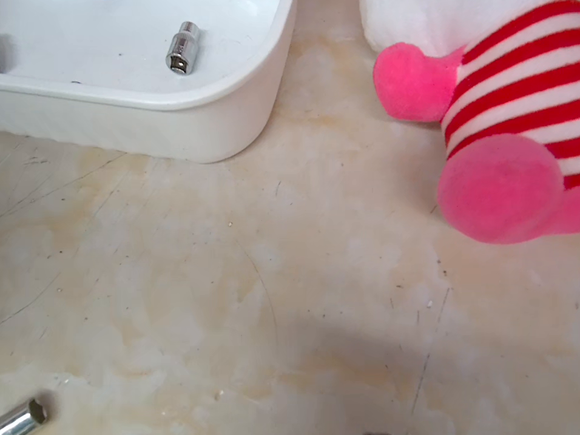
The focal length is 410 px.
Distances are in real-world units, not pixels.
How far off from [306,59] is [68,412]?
232 mm

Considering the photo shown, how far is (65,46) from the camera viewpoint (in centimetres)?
27.7

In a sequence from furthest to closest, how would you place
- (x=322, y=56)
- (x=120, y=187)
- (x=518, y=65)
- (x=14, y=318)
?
(x=322, y=56), (x=120, y=187), (x=14, y=318), (x=518, y=65)

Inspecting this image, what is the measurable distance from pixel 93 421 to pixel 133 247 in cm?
8.3

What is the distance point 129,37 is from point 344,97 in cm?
15.4

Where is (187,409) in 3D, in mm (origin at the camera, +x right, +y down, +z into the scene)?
(-48, 83, 180)

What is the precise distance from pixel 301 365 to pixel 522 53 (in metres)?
0.152

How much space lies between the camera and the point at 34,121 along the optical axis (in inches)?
8.52

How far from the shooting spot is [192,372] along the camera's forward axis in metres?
0.188

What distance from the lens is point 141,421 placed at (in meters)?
0.178

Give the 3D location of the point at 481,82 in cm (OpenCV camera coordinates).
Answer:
(7.9, -5.2, 18.2)

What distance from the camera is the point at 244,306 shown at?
0.201 metres

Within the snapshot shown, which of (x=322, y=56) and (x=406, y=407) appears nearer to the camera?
(x=406, y=407)

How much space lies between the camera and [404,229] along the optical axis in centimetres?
21.8

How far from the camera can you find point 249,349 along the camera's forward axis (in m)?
0.192

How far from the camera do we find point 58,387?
18.4 cm

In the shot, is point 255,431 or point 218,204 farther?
point 218,204

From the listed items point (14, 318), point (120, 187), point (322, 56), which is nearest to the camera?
point (14, 318)

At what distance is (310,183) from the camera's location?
0.230m

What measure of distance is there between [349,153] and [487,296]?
3.84 inches

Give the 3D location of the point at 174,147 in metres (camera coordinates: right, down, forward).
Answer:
(-0.062, -0.034, 0.214)

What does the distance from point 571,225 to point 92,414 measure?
22.6cm

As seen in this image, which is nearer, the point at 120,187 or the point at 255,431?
the point at 255,431
